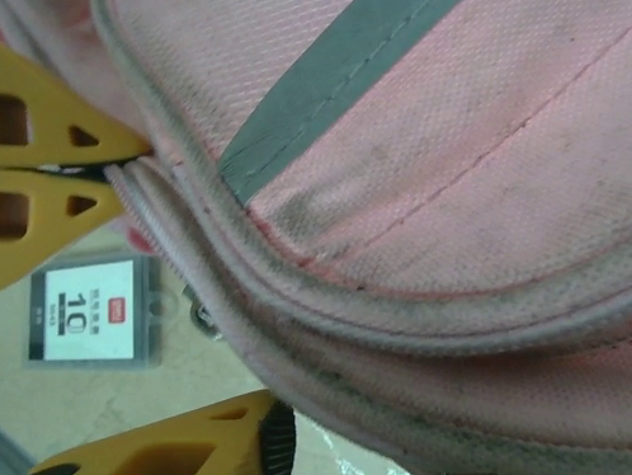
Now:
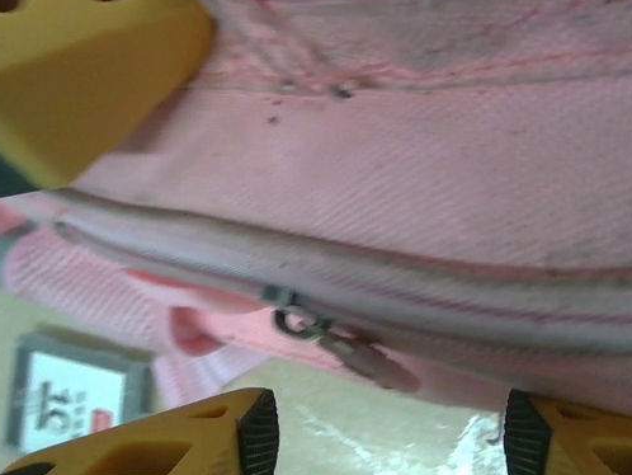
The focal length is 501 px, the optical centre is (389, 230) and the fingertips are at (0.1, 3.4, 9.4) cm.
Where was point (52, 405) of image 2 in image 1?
[69, 311]
